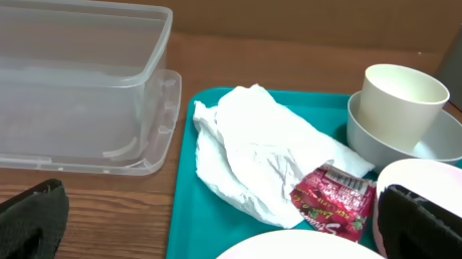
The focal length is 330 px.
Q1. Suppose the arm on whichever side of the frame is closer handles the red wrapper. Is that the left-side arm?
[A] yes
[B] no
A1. B

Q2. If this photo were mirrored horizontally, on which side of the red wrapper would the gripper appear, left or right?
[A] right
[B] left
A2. A

